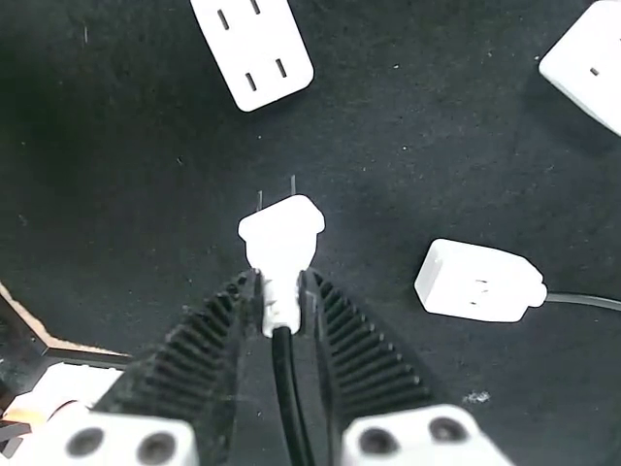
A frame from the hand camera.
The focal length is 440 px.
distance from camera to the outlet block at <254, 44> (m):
0.154
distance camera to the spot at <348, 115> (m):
0.183
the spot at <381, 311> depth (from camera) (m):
0.228
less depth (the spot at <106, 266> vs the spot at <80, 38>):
spot at <80, 38>
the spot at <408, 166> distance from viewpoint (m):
0.192
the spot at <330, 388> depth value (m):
0.090
